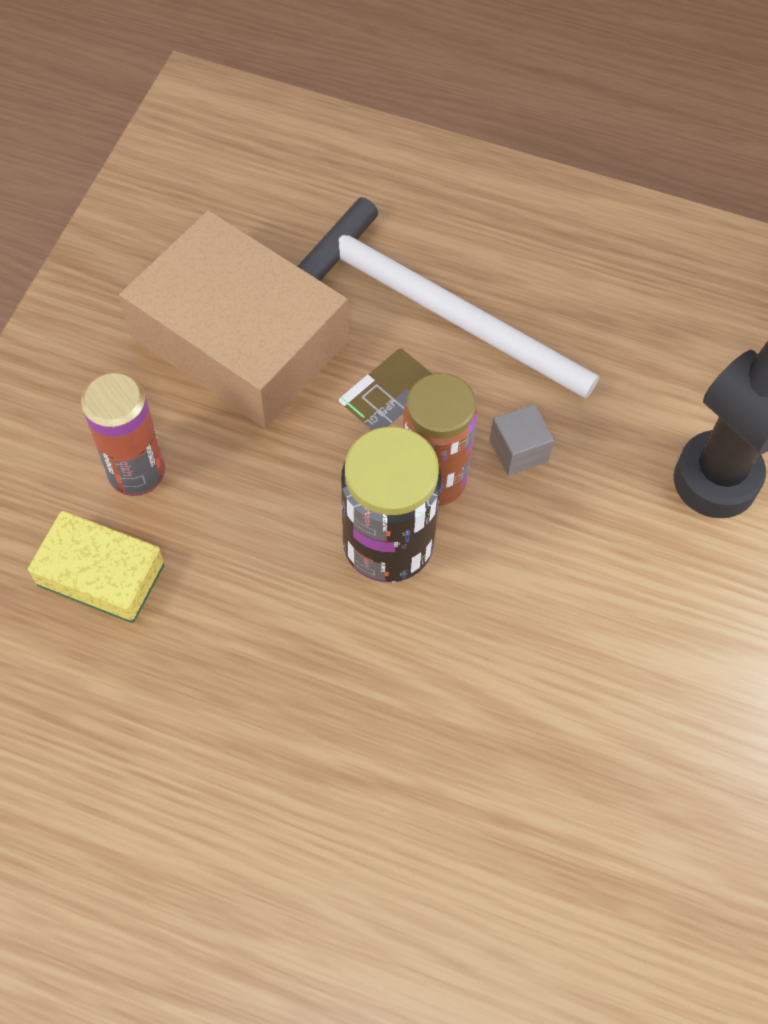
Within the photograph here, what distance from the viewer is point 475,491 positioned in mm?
1193

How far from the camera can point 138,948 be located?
1.007 metres

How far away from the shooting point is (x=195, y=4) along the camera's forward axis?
2.406 meters

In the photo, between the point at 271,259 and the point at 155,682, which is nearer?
the point at 155,682

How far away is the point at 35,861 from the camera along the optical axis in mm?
1036

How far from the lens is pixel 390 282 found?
1278 millimetres

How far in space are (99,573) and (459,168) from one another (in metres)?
0.586

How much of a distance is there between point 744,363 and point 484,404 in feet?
0.880

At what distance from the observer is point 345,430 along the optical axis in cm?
122.0

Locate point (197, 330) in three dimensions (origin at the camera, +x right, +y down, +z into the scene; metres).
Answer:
(-0.171, -0.166, 1.185)

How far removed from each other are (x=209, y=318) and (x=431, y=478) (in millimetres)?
296

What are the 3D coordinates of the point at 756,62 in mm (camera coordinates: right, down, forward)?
(681, -822, 2364)

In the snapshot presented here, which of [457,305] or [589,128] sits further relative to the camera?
[589,128]

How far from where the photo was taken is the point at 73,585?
1105mm

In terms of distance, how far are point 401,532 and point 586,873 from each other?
31.2 cm

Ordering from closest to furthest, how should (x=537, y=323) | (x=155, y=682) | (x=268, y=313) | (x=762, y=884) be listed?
(x=762, y=884), (x=155, y=682), (x=268, y=313), (x=537, y=323)

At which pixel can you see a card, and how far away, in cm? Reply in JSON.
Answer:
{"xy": [384, 390], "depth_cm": 124.0}

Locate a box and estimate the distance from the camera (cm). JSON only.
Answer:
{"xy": [236, 317], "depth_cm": 119.2}

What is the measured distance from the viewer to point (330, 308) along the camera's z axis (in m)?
1.198
